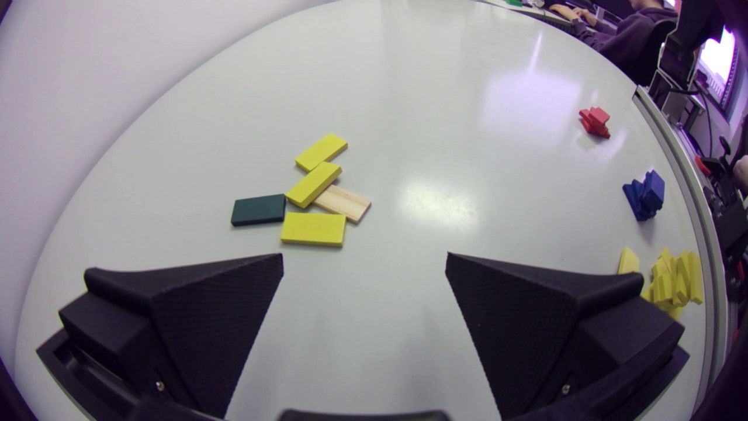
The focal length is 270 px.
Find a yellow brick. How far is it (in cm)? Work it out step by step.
Pixel: (315, 182)
Opposite edges: (293, 203), (334, 165)
Apparent size = sqrt((334 - 293)^2 + (203 - 165)^2) = 56 px
Real size ≈ 4.2 cm
Depth = focal length * real size / apparent size = 270 * 4.2 / 56 = 20.2 cm
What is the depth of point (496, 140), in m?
0.22
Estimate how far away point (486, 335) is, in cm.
7.5
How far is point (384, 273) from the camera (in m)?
0.15
